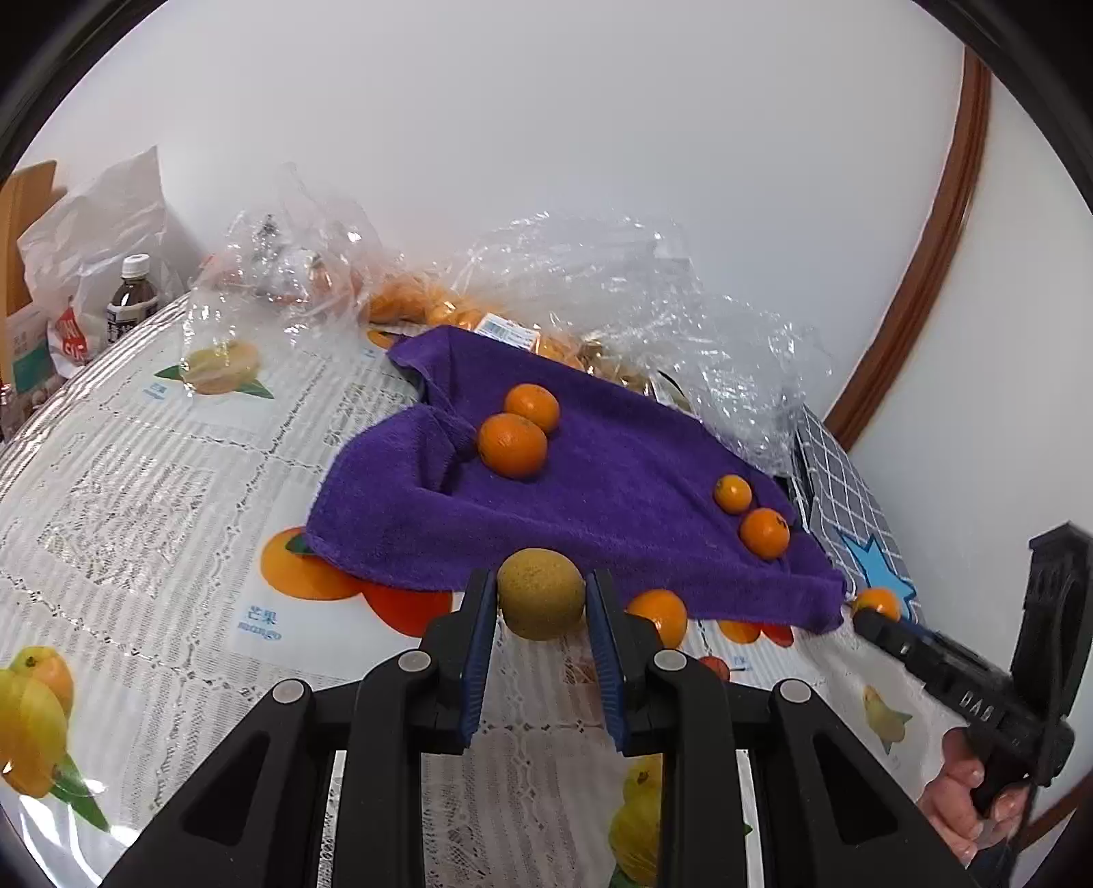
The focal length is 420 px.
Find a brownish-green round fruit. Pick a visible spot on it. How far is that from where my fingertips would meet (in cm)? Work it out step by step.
Where the fingertips would meet: pixel (538, 582), depth ≈ 13.1 cm
Brownish-green round fruit: pixel (540, 593), depth ≈ 11.2 cm
Ahead = object depth − fingertip depth = 11.2 − 13.1 = -1.9 cm
Right of the fingertips ≈ 0.1 cm
Down from the fingertips ≈ -0.2 cm
Straight-line distance = √(ahead² + right² + down²) = √((-1.9)² + 0.1² + (-0.2)²) = 1.9 cm
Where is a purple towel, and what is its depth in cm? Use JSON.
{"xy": [615, 492], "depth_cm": 28.9}
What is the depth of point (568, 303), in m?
0.428
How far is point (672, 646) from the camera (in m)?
0.179
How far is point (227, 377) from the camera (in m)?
0.203
